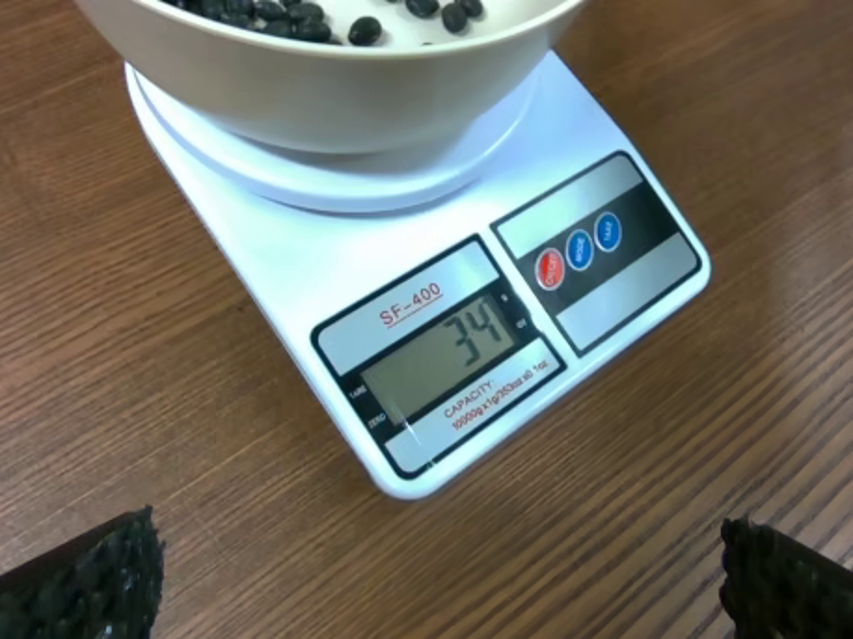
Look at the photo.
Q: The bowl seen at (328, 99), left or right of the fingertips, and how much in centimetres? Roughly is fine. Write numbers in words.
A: Three centimetres to the left.
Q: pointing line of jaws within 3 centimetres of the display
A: Yes.
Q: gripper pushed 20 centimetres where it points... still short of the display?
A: No.
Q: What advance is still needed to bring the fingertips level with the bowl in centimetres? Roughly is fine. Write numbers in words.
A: Eight centimetres.
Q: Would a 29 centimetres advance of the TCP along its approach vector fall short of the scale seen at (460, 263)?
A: No.
